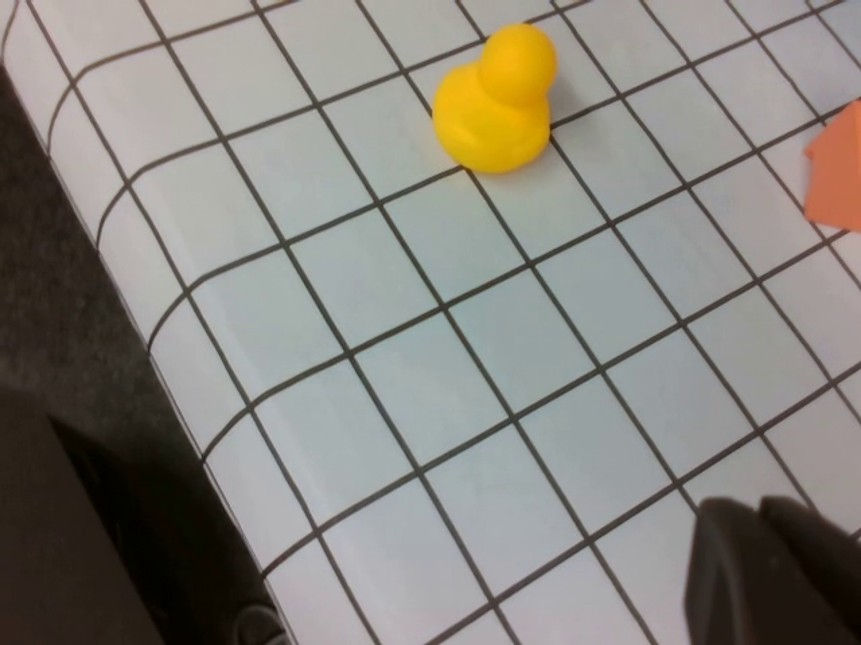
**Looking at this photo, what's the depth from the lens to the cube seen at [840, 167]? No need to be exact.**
31 centimeters

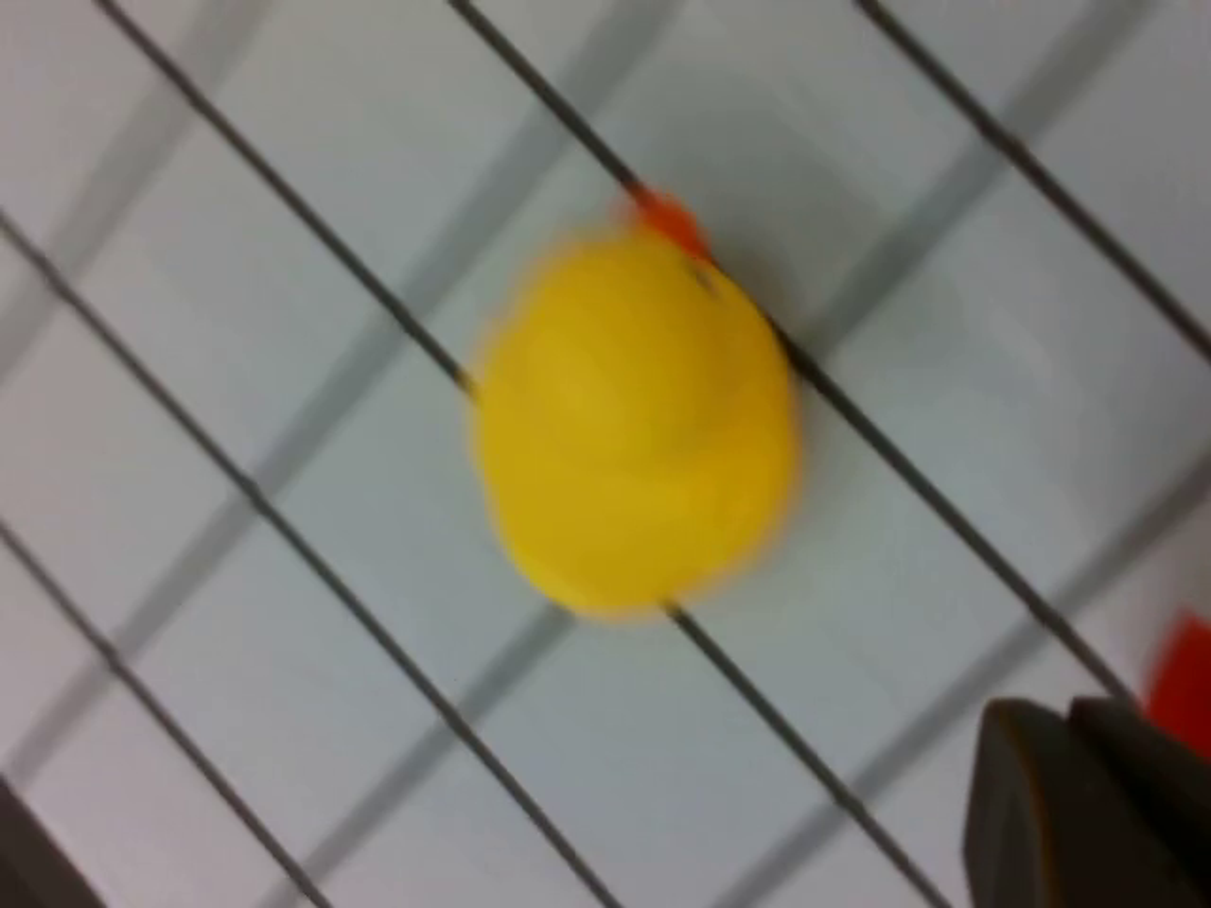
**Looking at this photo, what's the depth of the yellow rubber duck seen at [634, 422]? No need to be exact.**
14 centimeters

